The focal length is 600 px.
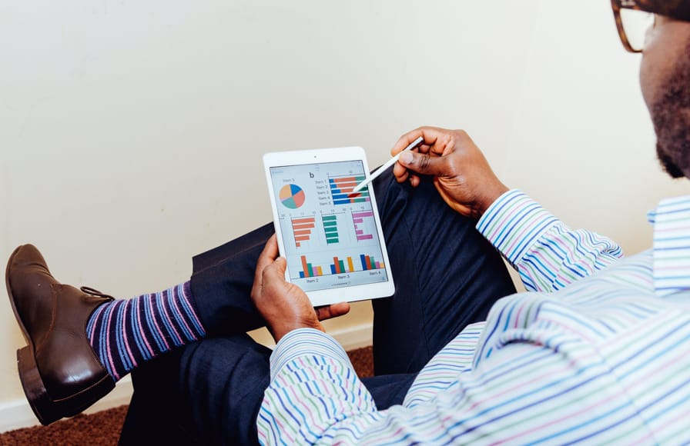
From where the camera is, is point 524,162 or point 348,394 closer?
point 348,394

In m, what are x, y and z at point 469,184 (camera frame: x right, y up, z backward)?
(0.18, 0.06, -0.87)

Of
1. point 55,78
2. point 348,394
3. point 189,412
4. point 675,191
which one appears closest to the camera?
point 348,394

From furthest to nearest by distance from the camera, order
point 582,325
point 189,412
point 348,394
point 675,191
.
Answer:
point 675,191 > point 189,412 > point 348,394 > point 582,325

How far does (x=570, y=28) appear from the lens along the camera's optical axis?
1.20m

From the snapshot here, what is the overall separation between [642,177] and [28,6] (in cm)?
107

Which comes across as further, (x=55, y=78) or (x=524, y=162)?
(x=524, y=162)

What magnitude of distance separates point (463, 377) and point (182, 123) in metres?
0.72

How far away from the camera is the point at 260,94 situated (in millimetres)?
1052

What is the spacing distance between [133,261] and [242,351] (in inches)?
17.4

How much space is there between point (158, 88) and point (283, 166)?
0.88 ft

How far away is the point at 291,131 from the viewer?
1.11 m

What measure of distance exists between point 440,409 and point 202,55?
0.73m

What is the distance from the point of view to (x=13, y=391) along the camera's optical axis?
108 cm

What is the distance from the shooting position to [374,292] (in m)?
0.87

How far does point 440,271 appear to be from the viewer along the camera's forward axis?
2.66ft

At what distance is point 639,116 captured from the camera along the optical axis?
3.66 ft

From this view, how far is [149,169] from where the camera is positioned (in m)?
1.03

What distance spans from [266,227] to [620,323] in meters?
0.60

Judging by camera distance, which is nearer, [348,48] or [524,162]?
[348,48]

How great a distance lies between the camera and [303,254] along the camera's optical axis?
0.86 m

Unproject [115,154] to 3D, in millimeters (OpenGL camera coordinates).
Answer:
(-379, 113, -994)

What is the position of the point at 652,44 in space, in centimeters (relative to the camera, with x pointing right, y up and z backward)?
(31, 18, -60)
